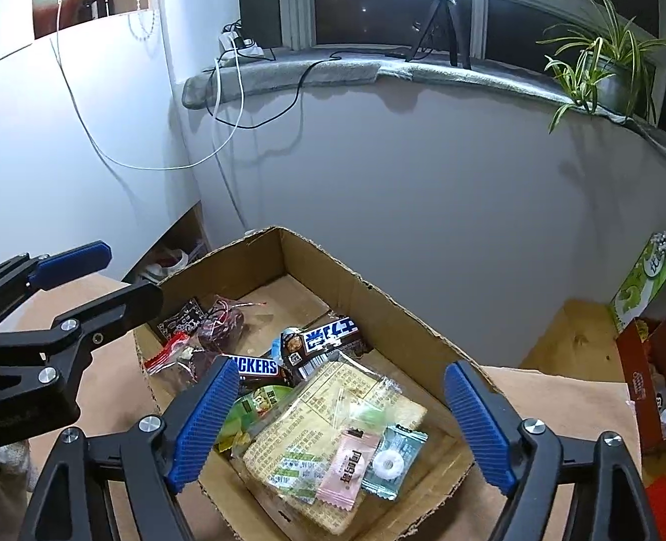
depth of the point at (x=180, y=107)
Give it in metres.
About 0.575 metres from the camera.
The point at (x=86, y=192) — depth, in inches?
Around 16.4 inches.
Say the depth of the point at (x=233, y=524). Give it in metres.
Roughly 0.112 metres.
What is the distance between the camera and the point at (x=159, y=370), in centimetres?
It's roughly 18.9 centimetres from the lens.
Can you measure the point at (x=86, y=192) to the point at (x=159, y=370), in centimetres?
roughly 45.0 centimetres
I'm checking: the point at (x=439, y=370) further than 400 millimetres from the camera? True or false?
false
